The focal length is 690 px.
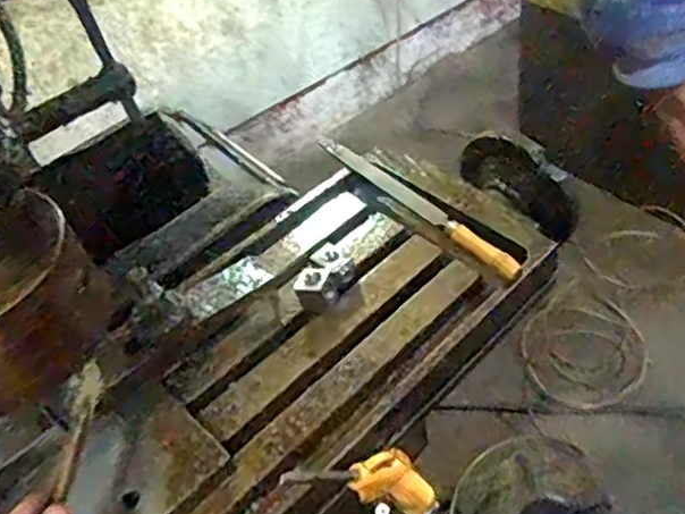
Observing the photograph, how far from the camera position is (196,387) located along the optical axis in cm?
57.9

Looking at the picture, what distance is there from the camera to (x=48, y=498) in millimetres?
434

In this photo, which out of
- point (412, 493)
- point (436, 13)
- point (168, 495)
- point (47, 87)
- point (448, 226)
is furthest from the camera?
point (436, 13)

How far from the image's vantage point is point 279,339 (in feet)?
1.984

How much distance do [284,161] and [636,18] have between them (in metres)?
1.968

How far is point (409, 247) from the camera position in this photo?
0.638m

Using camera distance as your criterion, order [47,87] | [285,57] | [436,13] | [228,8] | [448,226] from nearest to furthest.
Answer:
[448,226] → [47,87] → [228,8] → [285,57] → [436,13]

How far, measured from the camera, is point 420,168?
718mm

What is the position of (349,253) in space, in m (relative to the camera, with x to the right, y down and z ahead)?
(0.008, -0.004, 0.635)

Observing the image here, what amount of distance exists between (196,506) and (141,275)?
8.96 inches

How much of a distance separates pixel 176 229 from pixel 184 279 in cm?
4.9

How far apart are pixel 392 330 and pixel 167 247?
236 mm

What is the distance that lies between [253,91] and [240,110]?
0.220 feet

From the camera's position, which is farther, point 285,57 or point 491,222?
point 285,57

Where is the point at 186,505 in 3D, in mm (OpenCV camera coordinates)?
(-106, 172, 510)

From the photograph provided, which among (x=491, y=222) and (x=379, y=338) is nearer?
(x=379, y=338)

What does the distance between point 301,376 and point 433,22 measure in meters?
2.028

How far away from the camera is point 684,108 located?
0.280m

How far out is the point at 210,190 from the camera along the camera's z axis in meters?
0.695

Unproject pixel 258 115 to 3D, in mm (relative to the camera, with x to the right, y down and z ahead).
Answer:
(-248, -426, 2072)

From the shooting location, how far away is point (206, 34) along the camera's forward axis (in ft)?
5.928

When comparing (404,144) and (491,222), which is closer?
(491,222)

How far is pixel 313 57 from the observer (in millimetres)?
2069
